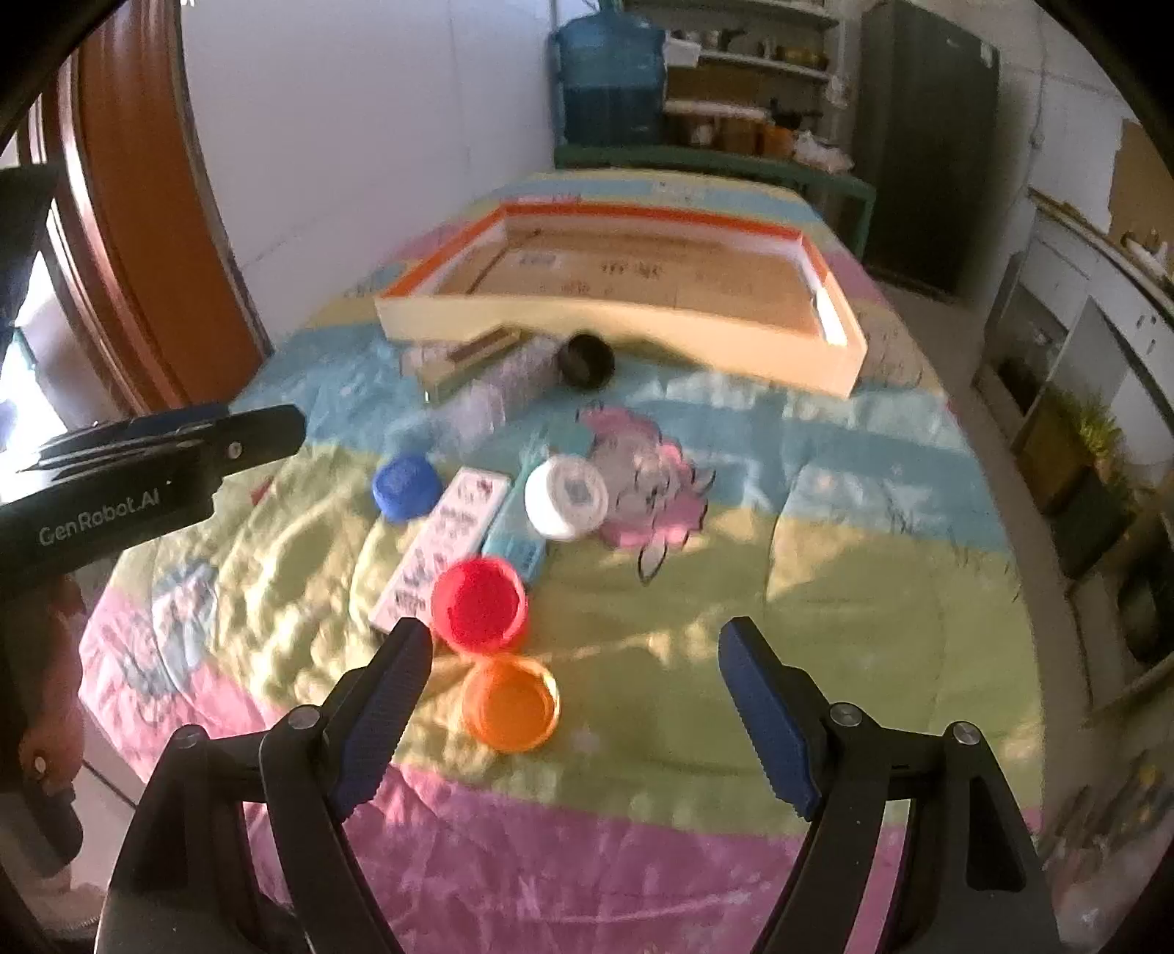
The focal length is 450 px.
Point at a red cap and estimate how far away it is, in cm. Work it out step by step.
Location: (478, 604)
Edge pixels: (478, 555), (478, 655)
Apparent size = 655 − 555 = 100 px
Actual size ≈ 3.2 cm
Distance from the camera = focal length × actual size / apparent size = 450 × 3.2 / 100 = 14.4 cm
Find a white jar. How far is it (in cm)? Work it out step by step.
Location: (566, 495)
Edge pixels: (555, 456), (576, 539)
Apparent size = √((576 − 555)² + (539 − 456)²) = 86 px
Actual size ≈ 3.1 cm
Distance from the camera = focal length × actual size / apparent size = 450 × 3.1 / 86 = 16.2 cm
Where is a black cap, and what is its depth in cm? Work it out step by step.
Location: (584, 357)
Edge pixels: (564, 342), (606, 384)
Apparent size = √((606 − 564)² + (384 − 342)²) = 59 px
Actual size ≈ 3.0 cm
Distance from the camera = focal length × actual size / apparent size = 450 × 3.0 / 59 = 22.9 cm
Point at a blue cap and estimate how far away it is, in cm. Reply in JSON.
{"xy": [406, 486], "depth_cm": 18.0}
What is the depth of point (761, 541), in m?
0.17
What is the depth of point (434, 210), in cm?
47.1
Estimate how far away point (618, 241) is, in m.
0.36
